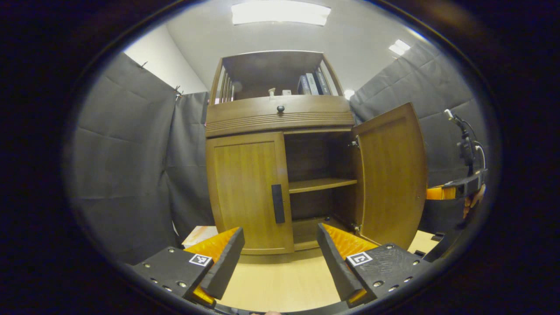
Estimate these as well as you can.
The actual distance between the inner shelf located at (321, 184) and the dark vertical handle located at (278, 203) is close to 19.3 cm.
Of the inner shelf located at (321, 184) and the dark vertical handle located at (278, 203), the one farther from the camera is the inner shelf.
Comparing the wooden shoe cabinet located at (280, 118) and point (217, 237), the smaller distance from the camera belongs to point (217, 237).
Point (194, 153) is more remote from the camera than point (382, 170) by 64.0 cm.
